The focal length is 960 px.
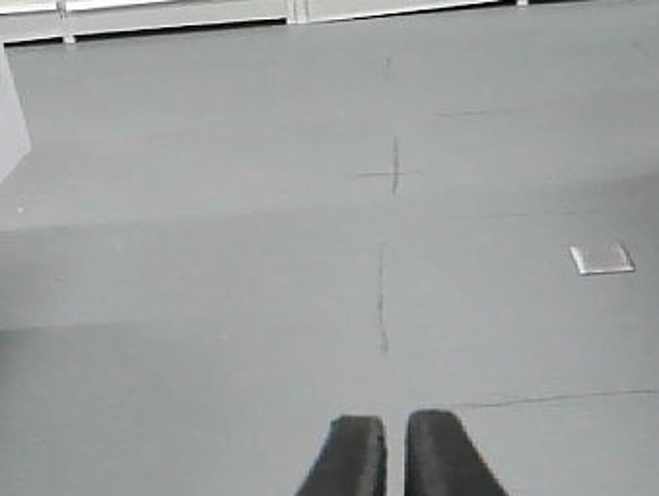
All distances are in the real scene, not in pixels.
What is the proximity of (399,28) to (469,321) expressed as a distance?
2.171 metres

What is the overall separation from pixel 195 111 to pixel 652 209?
5.115 feet

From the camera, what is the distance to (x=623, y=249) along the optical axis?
6.736 ft

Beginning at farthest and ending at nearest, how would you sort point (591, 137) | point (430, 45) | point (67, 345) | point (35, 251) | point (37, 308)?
point (430, 45), point (591, 137), point (35, 251), point (37, 308), point (67, 345)

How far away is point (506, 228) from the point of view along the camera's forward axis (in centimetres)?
220.5

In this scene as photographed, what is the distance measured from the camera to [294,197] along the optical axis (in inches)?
97.72

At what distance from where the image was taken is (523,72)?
10.344ft

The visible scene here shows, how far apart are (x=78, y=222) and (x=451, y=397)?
122.4 cm

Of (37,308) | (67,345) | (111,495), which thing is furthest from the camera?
(37,308)

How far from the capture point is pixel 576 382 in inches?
65.53

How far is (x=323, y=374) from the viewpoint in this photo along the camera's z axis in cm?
177.8

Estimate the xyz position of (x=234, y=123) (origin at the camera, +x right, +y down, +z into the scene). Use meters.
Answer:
(-0.295, -0.386, 3.011)

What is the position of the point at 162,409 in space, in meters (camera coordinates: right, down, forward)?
(-0.296, 0.287, 1.737)

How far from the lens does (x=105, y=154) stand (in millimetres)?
2889

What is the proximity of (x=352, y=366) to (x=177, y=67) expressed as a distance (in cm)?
213.3

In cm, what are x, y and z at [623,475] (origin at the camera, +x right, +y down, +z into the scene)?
(44.5, 34.6, 144.7)

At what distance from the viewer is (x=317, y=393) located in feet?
5.661

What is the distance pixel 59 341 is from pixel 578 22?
7.969ft

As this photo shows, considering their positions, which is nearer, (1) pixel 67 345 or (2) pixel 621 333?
(2) pixel 621 333

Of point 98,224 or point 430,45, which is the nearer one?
point 98,224

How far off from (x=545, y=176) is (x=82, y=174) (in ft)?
4.222

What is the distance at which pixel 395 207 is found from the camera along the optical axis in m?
2.372

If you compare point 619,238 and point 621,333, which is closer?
point 621,333
